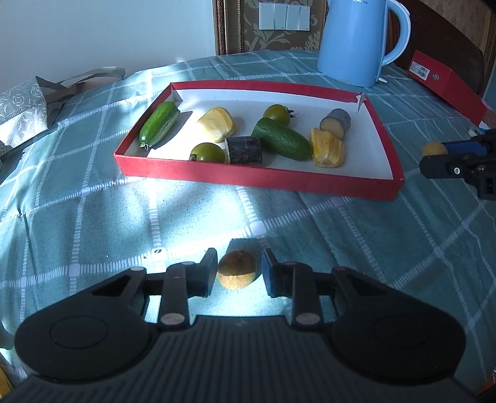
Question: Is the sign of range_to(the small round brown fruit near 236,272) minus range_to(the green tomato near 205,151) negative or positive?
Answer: Negative.

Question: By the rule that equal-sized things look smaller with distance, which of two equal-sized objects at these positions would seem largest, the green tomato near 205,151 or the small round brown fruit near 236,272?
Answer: The small round brown fruit.

